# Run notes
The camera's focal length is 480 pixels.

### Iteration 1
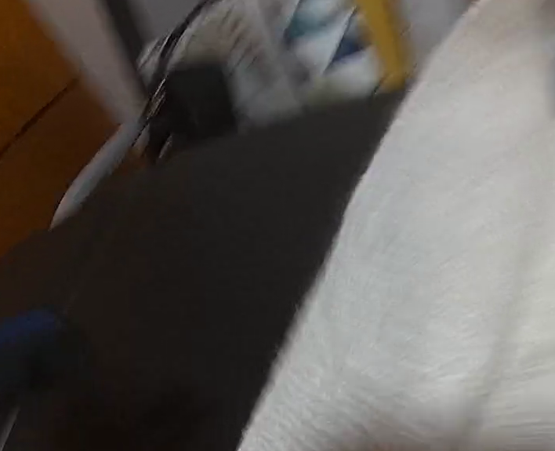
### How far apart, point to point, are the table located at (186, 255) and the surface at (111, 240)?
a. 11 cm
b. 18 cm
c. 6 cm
b


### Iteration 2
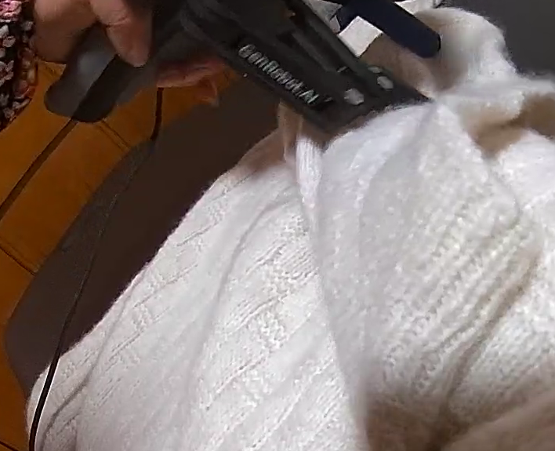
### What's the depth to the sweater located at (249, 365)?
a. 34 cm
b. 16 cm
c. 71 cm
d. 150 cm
b

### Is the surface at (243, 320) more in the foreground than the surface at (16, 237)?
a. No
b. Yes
b


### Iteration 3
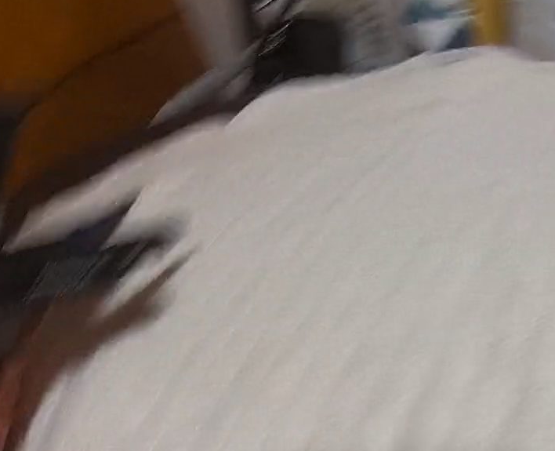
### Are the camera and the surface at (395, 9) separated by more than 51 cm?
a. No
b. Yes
b

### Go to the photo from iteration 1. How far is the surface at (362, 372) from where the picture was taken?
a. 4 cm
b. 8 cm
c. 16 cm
c


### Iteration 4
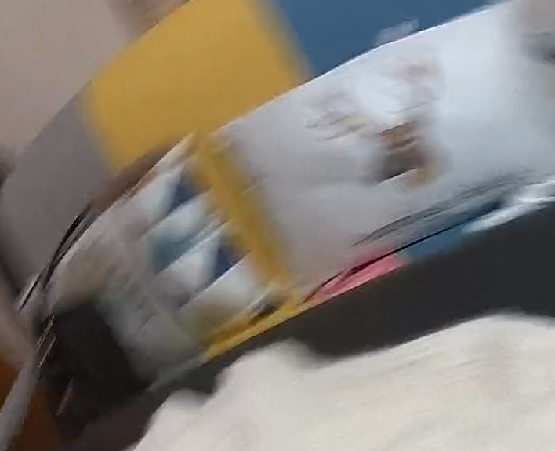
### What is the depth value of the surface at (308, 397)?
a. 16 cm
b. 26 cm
b


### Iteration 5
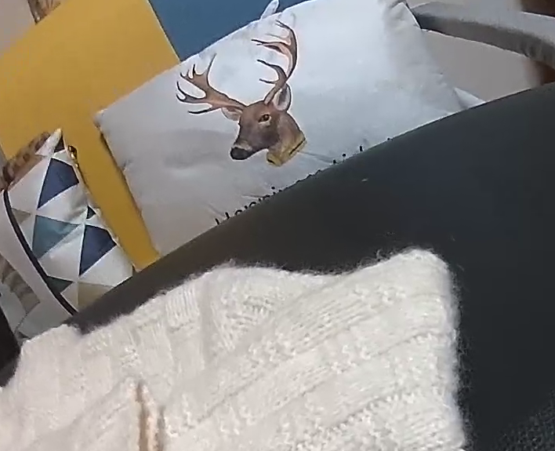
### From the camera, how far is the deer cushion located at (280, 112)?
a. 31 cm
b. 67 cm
b

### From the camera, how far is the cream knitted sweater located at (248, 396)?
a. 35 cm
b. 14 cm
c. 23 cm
b

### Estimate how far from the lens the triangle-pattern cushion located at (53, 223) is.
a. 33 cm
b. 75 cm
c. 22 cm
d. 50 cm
b

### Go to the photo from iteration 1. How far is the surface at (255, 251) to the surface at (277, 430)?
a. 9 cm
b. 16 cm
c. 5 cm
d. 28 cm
b

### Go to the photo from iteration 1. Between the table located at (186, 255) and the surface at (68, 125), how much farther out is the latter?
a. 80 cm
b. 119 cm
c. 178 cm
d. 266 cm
b

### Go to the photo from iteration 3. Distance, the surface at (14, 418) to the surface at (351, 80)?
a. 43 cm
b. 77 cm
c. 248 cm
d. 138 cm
a

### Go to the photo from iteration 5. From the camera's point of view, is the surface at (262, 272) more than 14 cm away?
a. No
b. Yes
b

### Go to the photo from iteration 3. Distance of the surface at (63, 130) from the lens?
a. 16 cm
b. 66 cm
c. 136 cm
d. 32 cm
c

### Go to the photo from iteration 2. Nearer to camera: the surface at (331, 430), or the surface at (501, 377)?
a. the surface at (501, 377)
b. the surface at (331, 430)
a

